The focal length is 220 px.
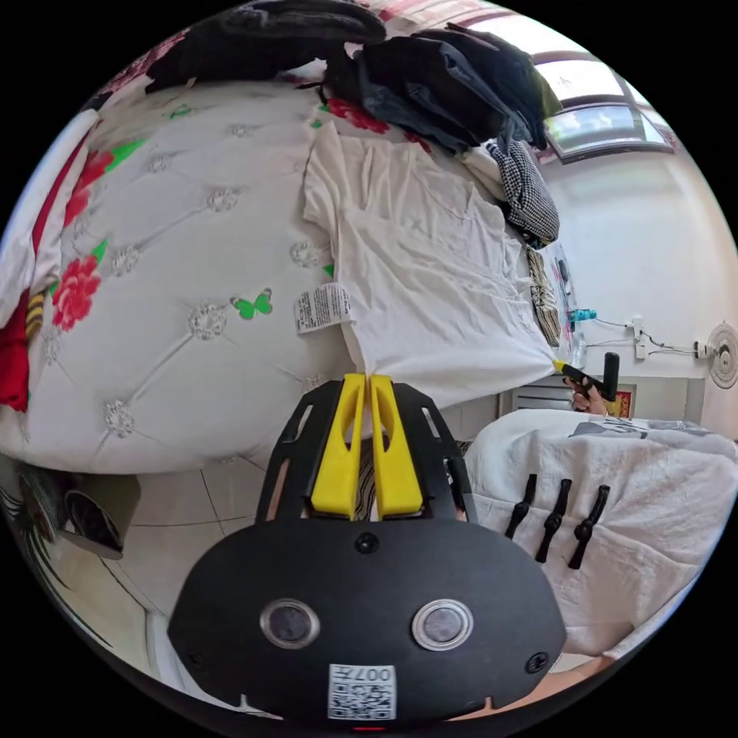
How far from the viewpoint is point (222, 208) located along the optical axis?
6.05 inches

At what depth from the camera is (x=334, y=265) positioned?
0.744 feet

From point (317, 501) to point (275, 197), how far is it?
0.287m

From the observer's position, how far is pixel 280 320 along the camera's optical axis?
0.193 m

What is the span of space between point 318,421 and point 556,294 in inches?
62.65

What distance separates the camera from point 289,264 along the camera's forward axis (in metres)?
0.198

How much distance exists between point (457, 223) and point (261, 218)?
0.358 metres

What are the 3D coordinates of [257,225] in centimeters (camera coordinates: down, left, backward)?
(-15.6, 11.8, -17.7)

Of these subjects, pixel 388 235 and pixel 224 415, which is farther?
pixel 388 235

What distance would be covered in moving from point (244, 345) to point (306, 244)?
0.129m

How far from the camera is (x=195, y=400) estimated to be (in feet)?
0.487

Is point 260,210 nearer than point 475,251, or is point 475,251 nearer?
point 260,210

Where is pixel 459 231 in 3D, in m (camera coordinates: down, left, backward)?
(-0.277, -0.172, -0.345)

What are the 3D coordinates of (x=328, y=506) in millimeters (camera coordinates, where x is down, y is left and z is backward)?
(42, 13, -60)

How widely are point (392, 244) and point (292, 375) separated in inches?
8.66

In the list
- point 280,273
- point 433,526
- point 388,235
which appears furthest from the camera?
point 388,235

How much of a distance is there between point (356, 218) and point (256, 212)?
0.402ft

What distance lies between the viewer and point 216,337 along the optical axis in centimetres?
15.9

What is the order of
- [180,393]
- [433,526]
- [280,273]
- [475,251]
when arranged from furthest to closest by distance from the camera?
[475,251], [280,273], [180,393], [433,526]

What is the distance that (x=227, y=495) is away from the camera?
0.755 m

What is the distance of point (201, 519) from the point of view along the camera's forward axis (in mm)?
659

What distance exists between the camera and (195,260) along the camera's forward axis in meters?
0.146
